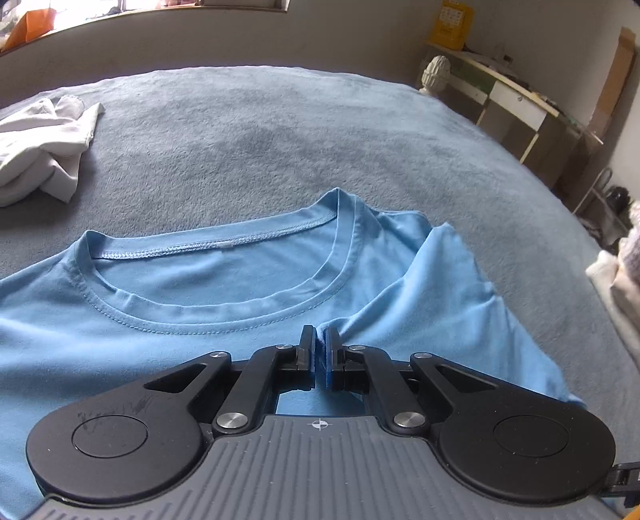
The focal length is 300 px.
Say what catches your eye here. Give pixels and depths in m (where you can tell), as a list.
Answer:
- grey-blue blanket (280, 132): 0.342 m
- crumpled white garment (44, 144)
- light blue T-shirt (120, 320): 0.148 m

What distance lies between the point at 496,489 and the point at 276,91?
536mm

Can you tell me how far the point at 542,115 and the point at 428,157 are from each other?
90.8 cm

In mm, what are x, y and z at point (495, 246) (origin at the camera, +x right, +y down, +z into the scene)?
(191, -19, 289)

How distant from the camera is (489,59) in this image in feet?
3.520

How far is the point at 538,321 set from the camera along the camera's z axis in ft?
0.746

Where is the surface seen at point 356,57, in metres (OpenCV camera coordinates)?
(0.170, -0.974, 1.177)

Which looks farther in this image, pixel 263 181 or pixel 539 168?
pixel 539 168

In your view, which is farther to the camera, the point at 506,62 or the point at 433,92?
the point at 506,62

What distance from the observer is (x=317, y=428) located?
2.43 inches

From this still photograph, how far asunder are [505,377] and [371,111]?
17.84 inches

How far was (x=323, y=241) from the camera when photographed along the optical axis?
231 millimetres

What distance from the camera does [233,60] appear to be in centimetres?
102.5

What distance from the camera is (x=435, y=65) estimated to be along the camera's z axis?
743mm

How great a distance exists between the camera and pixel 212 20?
85.9cm

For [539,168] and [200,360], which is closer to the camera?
[200,360]

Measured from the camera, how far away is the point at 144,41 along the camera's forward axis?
797 mm

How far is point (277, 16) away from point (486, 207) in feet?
3.946
